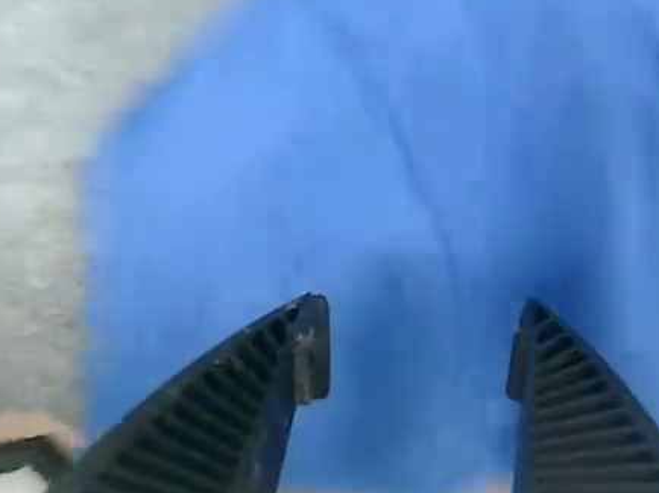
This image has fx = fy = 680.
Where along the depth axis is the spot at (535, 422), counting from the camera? About 9.8cm
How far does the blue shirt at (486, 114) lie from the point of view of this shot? About 16.5cm
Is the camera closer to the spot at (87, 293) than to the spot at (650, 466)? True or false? False
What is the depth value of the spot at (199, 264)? About 16.6cm
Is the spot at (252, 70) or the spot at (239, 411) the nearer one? The spot at (239, 411)
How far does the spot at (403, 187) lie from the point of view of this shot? About 16.7cm
